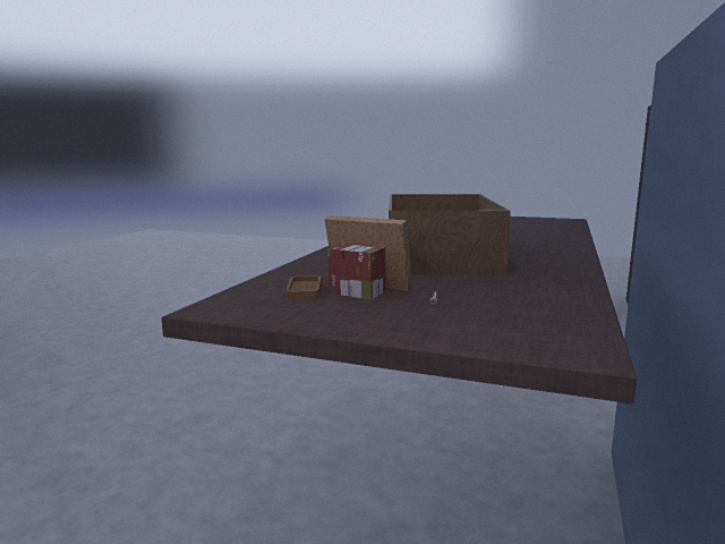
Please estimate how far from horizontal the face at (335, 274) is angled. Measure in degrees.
90
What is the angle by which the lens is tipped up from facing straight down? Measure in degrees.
77
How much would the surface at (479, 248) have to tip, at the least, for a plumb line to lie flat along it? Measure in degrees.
0
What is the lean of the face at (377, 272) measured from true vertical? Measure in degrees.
0
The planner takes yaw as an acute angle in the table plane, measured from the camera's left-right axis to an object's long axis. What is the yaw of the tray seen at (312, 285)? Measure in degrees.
88
